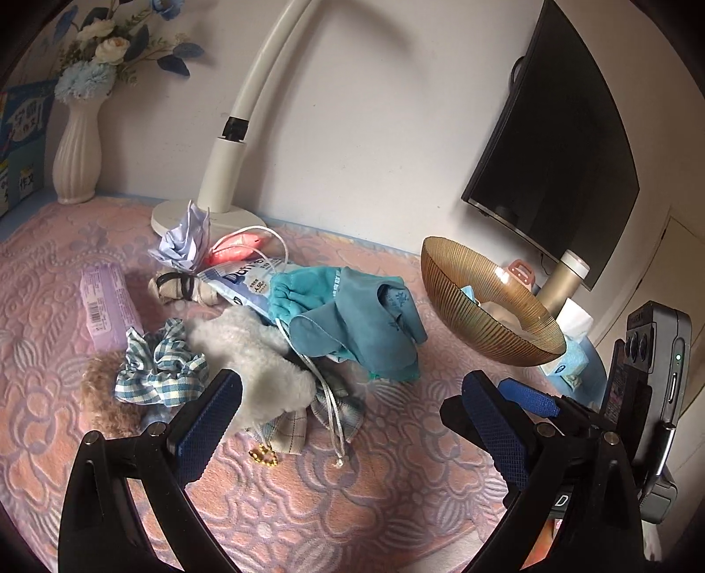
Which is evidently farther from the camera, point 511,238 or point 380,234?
point 511,238

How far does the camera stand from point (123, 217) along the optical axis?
0.236 m

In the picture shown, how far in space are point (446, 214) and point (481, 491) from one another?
50.5 cm

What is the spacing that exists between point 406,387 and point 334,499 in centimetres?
12.2

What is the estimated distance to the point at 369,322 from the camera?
0.568 feet

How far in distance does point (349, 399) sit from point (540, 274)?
0.902 meters

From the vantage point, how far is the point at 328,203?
448 mm

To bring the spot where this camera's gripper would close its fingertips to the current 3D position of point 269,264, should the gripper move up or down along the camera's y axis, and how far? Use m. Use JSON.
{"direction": "up", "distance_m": 0.060}

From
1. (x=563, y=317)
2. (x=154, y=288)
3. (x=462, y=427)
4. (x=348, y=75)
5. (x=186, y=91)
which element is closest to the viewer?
(x=462, y=427)

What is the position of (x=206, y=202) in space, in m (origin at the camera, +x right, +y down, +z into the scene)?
(-0.189, -0.122, 0.308)

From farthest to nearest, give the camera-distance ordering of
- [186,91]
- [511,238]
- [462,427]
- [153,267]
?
[511,238], [186,91], [153,267], [462,427]

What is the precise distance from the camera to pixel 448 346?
0.300 m

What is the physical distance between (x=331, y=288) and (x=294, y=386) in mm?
93

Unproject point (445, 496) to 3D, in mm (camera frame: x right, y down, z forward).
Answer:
(67, 142, 142)

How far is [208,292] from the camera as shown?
0.192m

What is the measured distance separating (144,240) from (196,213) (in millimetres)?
86

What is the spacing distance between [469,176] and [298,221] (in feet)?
1.176

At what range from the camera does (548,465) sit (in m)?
0.046

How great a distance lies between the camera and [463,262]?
1.492ft

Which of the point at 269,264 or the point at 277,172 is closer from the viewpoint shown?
the point at 269,264

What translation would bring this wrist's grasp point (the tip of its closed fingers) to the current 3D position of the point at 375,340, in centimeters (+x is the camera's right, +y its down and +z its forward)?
(1.7, -0.5, 4.5)

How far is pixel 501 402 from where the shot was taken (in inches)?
3.10

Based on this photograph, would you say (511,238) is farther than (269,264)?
Yes

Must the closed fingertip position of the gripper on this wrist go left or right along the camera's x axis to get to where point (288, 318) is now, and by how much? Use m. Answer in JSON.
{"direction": "left", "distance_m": 0.039}

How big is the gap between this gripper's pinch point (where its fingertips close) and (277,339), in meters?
0.057

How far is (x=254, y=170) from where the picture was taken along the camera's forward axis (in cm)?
37.4

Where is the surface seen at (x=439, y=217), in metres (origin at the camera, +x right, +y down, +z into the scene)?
(0.189, -0.162, 0.528)
